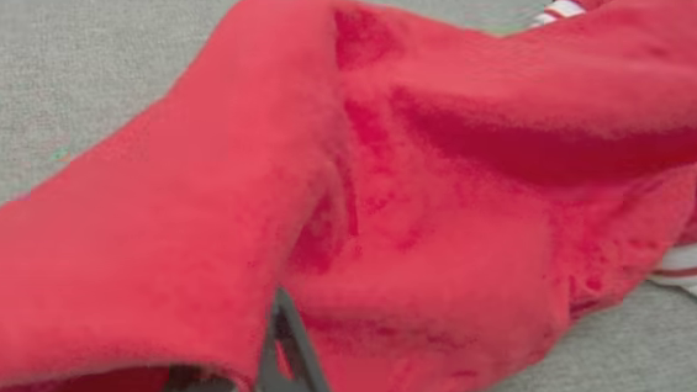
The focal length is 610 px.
So how far away from us is the spot at pixel (x=675, y=0) in this picture?
(1) 32.1 centimetres (2) 20.9 centimetres (3) 49.3 centimetres (4) 13.6 centimetres

1

What's the distance to the spot at pixel (x=638, y=333) from the camera position?
(1) 69.3 centimetres (2) 22.1 centimetres (3) 39.1 centimetres

2

How far does the camera sit from the spot at pixel (x=619, y=323)?
(1) 22.2 centimetres (2) 34.2 centimetres

1

What depth would a depth sensor at the camera report for the spot at pixel (x=246, y=48)?
(1) 31.9 centimetres (2) 16.1 centimetres (3) 8.2 centimetres

2

i need the depth for the spot at pixel (x=537, y=349)
(1) 19.3 centimetres (2) 7.8 centimetres (3) 12.2 centimetres (4) 30.3 centimetres

1

How far would I have to move to get from the spot at pixel (x=315, y=41) to the spot at pixel (x=619, y=323) in a straight line?
(1) 24.6 centimetres (2) 14.2 centimetres

2

